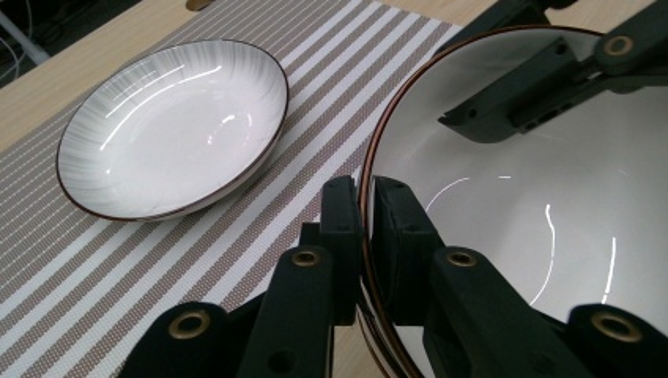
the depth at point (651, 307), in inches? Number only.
4.7
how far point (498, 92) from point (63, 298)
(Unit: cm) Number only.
27.9
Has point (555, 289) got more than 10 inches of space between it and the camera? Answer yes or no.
no
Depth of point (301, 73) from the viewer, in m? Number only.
0.313
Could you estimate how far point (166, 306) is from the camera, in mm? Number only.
212
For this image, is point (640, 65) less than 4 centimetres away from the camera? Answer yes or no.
no
